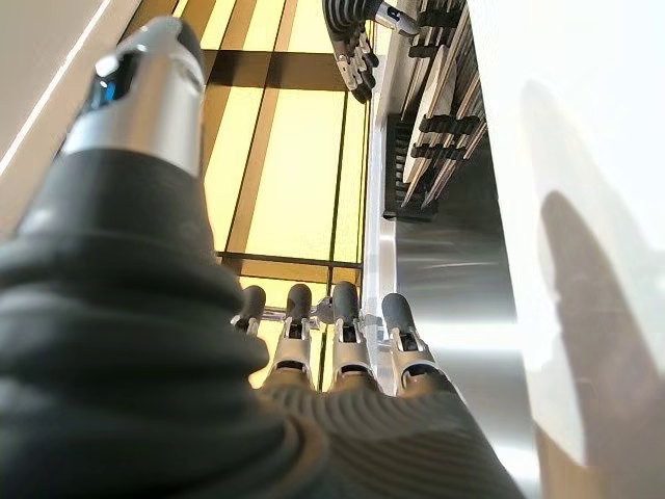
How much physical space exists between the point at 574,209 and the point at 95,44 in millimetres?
1141

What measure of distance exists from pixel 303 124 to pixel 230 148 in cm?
20.2

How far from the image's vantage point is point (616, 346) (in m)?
0.068

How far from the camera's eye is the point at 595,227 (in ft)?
0.252

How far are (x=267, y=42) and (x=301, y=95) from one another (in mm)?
180

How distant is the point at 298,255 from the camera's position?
68.2cm

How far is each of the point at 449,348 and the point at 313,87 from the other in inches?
30.10

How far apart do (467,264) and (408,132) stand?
0.843 ft

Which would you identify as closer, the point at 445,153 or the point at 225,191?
the point at 445,153

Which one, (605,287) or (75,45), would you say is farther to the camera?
(75,45)

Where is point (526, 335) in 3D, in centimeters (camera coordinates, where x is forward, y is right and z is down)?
(10.0, 6.6, 3.2)

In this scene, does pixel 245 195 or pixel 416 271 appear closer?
pixel 416 271

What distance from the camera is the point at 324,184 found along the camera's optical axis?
2.511 ft

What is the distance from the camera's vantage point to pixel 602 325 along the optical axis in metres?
0.072

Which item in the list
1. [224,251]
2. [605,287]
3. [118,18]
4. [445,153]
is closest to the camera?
[605,287]

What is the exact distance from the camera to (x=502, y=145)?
126 mm

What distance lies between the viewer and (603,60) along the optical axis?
79 mm

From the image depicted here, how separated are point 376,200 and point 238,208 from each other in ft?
1.041

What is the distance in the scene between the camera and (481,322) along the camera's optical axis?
47.1 centimetres

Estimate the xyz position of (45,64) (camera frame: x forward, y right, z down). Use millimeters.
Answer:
(759, -616, -384)

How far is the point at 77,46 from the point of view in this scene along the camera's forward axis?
833mm

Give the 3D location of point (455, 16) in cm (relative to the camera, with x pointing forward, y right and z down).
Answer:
(42.6, 18.7, -27.8)

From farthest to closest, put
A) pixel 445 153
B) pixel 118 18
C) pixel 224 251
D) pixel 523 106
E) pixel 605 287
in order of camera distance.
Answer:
pixel 118 18, pixel 224 251, pixel 445 153, pixel 523 106, pixel 605 287
